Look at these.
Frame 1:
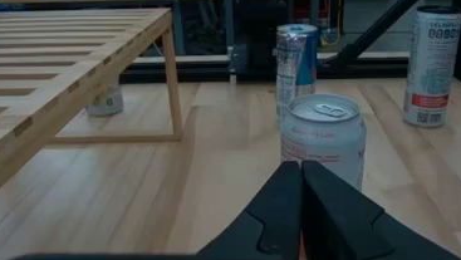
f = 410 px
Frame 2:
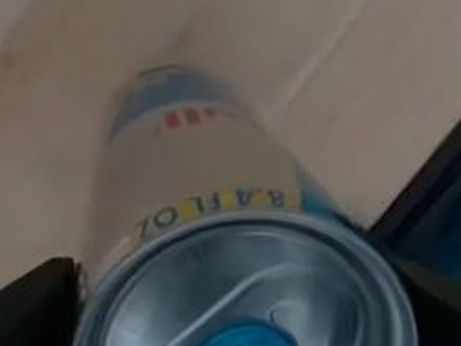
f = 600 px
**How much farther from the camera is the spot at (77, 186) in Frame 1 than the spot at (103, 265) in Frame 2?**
37.4 cm

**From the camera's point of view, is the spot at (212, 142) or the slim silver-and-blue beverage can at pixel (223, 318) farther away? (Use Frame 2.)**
the spot at (212, 142)

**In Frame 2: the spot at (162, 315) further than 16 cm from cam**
nope

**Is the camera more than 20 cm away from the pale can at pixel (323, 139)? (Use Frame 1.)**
yep

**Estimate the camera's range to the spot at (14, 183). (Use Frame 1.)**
47.3 cm

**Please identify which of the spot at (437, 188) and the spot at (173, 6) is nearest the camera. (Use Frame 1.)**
the spot at (437, 188)

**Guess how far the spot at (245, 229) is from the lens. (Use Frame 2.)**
8.3 cm

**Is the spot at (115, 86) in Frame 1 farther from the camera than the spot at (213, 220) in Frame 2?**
yep

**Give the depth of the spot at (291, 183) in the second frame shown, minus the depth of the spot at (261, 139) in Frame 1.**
-44.5 cm

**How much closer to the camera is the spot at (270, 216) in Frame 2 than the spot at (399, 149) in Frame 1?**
40.7 cm

